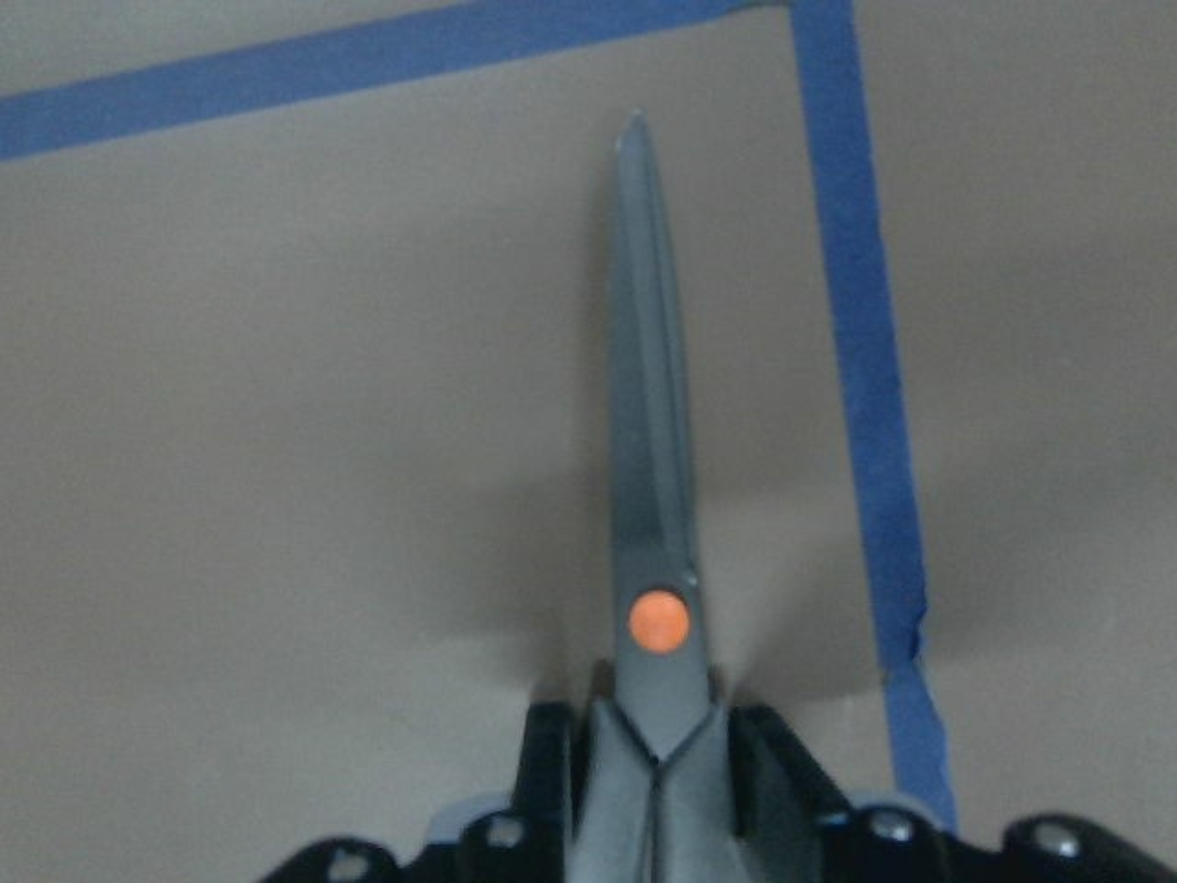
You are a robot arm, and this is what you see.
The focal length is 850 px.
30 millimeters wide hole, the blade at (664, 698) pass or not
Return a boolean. True
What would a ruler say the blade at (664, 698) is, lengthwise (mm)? 102
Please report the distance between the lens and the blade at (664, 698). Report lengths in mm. 138
